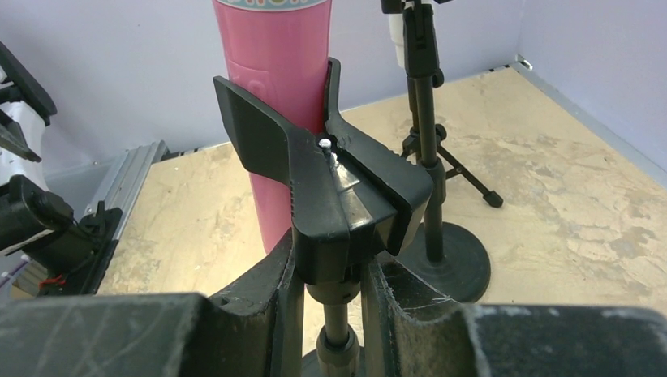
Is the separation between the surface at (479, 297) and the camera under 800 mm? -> Yep
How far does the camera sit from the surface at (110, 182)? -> I'd say 660 mm.
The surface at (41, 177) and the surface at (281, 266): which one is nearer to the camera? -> the surface at (281, 266)
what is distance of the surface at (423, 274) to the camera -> It's roughly 359 mm from the lens.
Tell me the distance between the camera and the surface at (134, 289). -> 458 mm or so.
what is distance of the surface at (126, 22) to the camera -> The camera is 571 mm from the surface at (126, 22).
